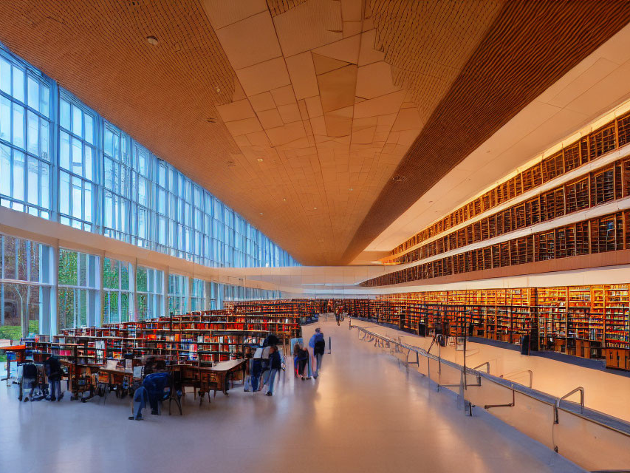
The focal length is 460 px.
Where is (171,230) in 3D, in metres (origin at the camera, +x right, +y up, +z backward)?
(-6.64, 0.26, -21.25)

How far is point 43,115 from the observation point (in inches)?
510

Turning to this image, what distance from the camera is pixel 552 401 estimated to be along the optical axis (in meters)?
5.16

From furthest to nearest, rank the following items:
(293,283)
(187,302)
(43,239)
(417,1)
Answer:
(293,283) > (187,302) > (43,239) > (417,1)

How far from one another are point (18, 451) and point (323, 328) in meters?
20.6

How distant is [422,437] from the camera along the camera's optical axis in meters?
5.26

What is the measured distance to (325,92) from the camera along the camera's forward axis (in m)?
8.05

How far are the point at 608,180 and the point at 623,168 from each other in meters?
0.75

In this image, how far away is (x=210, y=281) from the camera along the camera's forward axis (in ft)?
83.8

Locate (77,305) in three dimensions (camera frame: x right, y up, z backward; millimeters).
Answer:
(-7426, -2165, -14425)

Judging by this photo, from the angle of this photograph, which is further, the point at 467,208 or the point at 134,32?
the point at 467,208

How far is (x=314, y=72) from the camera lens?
7.35 meters

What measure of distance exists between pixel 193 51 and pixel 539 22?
4.84m

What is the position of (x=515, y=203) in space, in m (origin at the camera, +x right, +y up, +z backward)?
(6.43, 1.05, -14.45)

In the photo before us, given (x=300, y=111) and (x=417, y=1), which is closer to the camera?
(x=417, y=1)

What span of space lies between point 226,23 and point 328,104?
288 centimetres

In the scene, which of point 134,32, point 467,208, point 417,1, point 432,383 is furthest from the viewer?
point 467,208

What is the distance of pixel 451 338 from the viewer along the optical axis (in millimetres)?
14692

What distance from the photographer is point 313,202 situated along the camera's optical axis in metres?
17.9

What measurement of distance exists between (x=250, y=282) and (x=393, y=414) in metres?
28.2

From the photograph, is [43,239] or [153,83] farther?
[43,239]

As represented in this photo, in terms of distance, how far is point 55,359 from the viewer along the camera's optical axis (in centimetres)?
718

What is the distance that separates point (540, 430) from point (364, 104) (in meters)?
6.06
